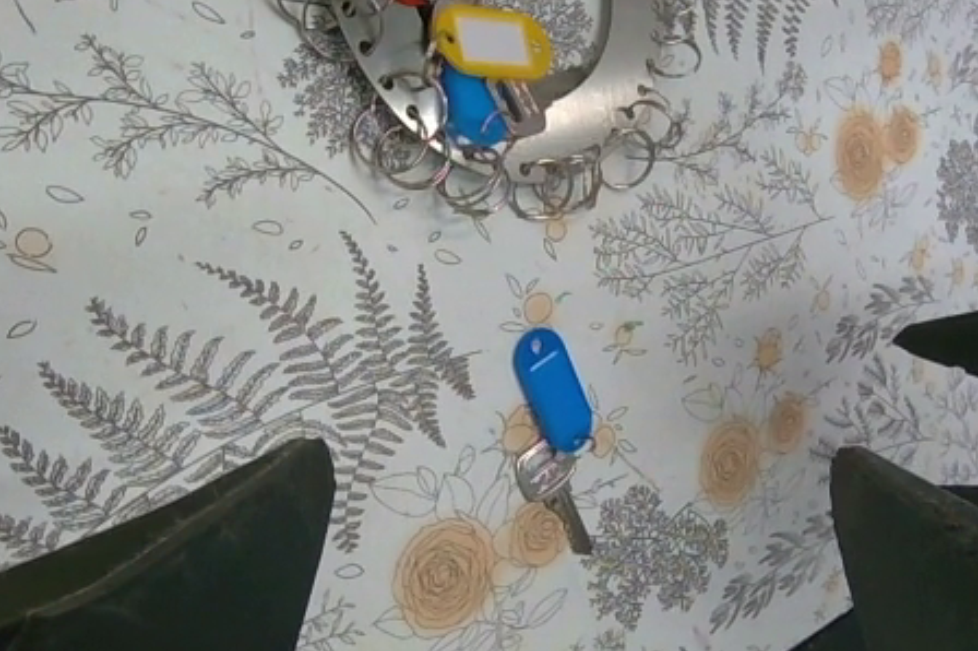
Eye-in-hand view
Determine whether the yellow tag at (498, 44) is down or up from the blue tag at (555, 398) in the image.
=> Up.
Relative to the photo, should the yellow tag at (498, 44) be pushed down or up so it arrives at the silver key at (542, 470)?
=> Down.
